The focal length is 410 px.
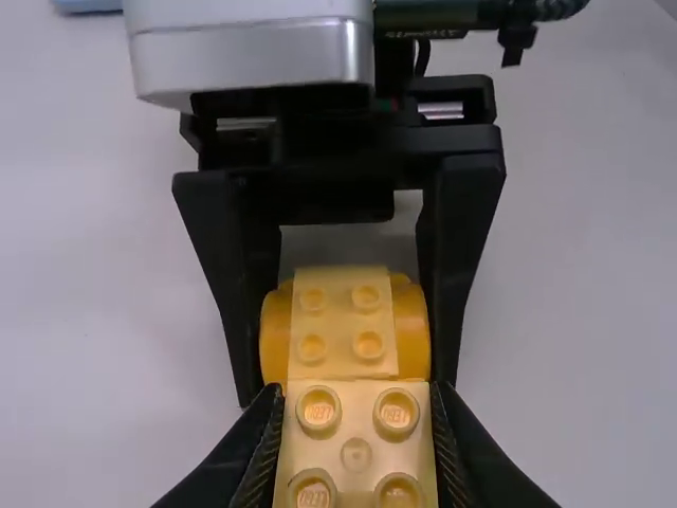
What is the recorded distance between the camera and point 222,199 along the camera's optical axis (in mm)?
127

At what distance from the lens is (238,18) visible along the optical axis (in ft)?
0.23

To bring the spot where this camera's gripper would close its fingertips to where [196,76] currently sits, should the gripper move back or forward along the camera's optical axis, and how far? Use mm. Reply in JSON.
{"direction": "back", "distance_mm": 19}

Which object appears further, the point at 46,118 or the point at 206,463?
the point at 46,118

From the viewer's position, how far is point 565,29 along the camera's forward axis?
0.31 metres

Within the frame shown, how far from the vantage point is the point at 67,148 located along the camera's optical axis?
0.843 feet

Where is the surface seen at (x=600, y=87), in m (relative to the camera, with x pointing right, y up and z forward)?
(0.164, 0.111, 0.265)

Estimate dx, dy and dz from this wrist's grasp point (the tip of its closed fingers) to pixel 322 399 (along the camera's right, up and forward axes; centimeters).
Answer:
(-0.6, 0.2, -0.1)

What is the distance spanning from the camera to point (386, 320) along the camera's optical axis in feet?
0.40

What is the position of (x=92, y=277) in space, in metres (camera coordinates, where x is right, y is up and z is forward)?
(-0.120, -0.009, 0.193)

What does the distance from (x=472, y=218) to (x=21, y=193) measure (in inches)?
9.84

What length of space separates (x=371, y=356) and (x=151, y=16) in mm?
89

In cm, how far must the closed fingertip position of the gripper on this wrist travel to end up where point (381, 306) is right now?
3.8

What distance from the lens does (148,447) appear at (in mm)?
145

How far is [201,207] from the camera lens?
0.13 metres

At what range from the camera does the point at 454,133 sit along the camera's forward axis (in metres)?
0.12

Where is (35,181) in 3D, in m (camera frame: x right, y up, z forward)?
(-0.182, 0.045, 0.239)

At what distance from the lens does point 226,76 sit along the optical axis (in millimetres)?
76

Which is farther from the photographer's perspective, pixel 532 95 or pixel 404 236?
pixel 532 95

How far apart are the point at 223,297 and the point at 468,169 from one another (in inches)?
3.36

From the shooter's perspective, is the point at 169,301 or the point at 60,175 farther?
the point at 60,175

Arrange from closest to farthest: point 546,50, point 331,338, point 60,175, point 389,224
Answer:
point 331,338
point 389,224
point 60,175
point 546,50

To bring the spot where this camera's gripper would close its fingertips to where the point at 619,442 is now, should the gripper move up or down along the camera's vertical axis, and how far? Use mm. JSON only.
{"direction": "down", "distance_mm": 28}

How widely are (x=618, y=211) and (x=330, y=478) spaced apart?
19.2 cm

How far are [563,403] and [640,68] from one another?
0.25 m

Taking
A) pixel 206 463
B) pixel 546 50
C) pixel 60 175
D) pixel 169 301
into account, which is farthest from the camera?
pixel 546 50

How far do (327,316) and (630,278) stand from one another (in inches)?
5.49
